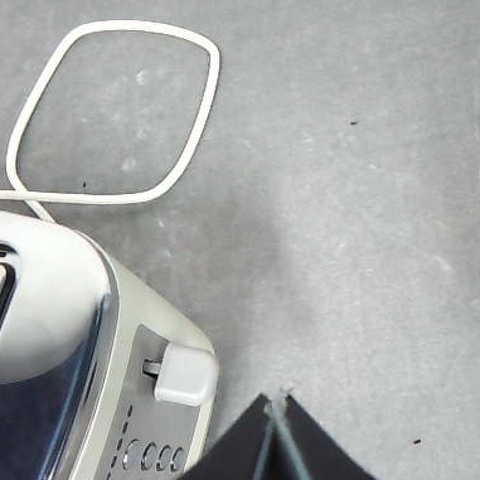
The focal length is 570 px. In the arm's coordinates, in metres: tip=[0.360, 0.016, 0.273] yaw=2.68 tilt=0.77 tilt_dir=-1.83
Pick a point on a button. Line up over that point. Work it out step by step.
Button: at (177, 460)
Where the gripper would land: (356, 479)
Offset right in the picture ≈ -0.099 m
Offset up in the picture ≈ 0.006 m
Picture right, in the arm's axes = (cos(yaw), sin(yaw)) = (cos(2.68), sin(2.68)) = (-0.895, 0.445)
Picture up, in the arm's axes = (-sin(yaw), cos(yaw)) = (-0.445, -0.895)
Move = offset right × picture right + offset up × picture up = -0.099 × (-0.895, 0.445) + 0.006 × (-0.445, -0.895) = (0.086, -0.049) m
Goal = tip + move = (0.360, 0.016) + (0.086, -0.049) = (0.446, -0.033) m
Length of the move = √(0.086² + (-0.049)²) = 0.099 m
Lined up to begin with (within 0.02 m)? 0.099 ≥ 0.02, so no
